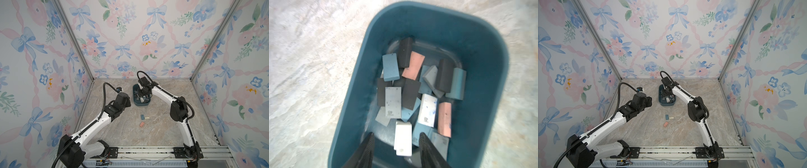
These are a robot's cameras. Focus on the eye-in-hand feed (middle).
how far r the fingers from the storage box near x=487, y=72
roughly 12.7 cm
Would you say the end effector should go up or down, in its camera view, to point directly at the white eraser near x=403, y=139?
In the picture, down.
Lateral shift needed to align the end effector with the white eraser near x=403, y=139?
Should be 0.9 cm to the right.
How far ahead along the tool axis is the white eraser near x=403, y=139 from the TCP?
The white eraser near x=403, y=139: 3.4 cm.
